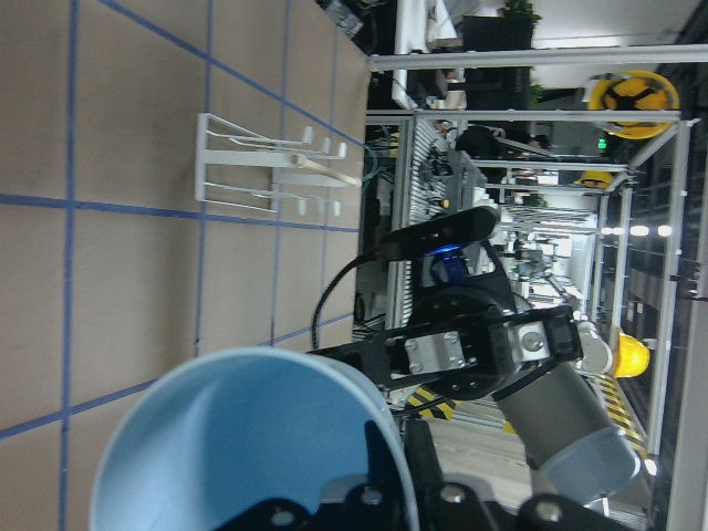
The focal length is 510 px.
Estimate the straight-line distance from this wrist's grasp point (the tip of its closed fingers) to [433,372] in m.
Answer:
0.168

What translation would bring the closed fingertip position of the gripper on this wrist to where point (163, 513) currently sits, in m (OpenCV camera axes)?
(-0.076, 0.024, 0.008)

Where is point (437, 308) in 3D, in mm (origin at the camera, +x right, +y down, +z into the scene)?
(53, 27, 339)

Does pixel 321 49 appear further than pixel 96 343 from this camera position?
Yes

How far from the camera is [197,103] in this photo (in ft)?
2.228

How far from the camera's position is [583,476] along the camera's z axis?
33.6 cm

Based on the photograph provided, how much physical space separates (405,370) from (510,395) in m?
0.076

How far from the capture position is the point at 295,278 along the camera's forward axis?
3.147ft

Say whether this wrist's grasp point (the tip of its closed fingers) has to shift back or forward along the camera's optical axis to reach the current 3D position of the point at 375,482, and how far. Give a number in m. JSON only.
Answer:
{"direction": "back", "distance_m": 0.042}

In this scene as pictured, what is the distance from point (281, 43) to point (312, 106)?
13.7 cm

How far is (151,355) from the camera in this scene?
65.7 centimetres

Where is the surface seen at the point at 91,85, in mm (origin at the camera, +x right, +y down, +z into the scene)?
(-279, -191, 538)

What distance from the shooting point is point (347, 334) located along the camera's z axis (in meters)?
1.196

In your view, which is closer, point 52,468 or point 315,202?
point 52,468

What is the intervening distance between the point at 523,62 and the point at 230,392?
1268 mm

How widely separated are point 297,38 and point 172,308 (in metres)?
0.507

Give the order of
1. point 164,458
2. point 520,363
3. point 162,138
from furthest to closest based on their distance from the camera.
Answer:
point 162,138
point 520,363
point 164,458

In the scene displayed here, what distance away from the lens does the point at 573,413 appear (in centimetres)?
33.6

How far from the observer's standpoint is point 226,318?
78.5 cm

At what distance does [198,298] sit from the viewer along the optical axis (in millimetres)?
724

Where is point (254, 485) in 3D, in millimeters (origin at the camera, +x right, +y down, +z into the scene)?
(-40, 84, 199)

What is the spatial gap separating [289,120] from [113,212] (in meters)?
0.387

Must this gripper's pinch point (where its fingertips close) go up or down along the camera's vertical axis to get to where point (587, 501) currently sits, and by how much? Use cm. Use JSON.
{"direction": "down", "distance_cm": 9.7}

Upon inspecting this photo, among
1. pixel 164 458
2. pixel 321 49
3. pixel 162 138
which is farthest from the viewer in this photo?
pixel 321 49

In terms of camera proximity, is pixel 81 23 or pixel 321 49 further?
pixel 321 49

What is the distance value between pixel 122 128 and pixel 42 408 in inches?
12.34

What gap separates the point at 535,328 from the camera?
0.309 m
